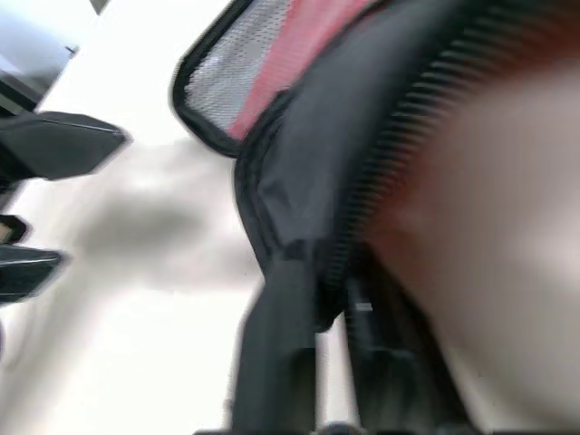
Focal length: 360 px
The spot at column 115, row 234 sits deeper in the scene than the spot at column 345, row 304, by 16.8 cm.
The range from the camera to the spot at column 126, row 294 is 21.0 cm.
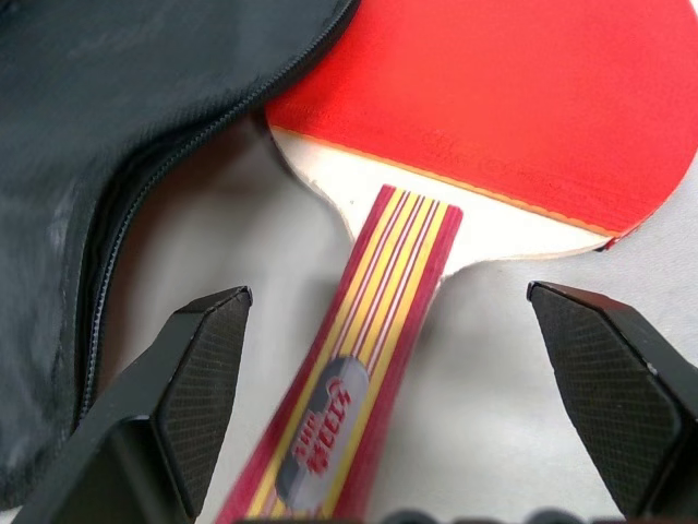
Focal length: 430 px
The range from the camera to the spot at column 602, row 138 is 15.8 cm.
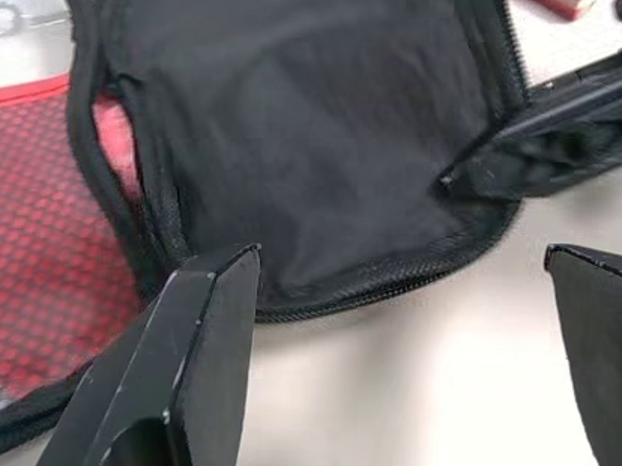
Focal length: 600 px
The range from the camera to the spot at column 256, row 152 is 18.3 cm.
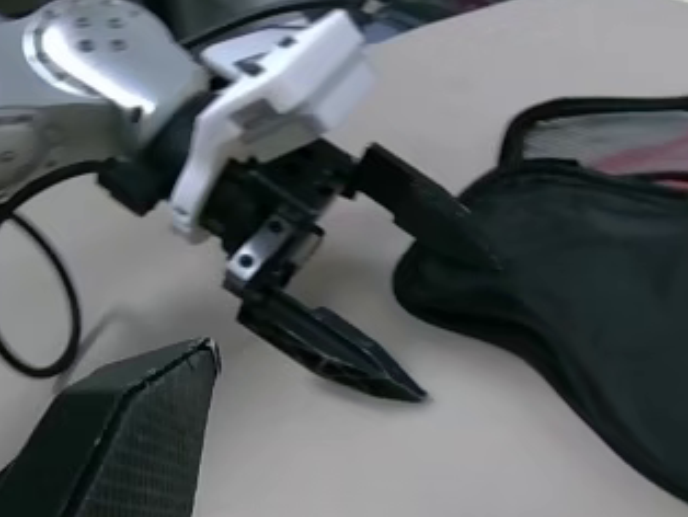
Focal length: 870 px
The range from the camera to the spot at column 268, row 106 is 29.1 cm.
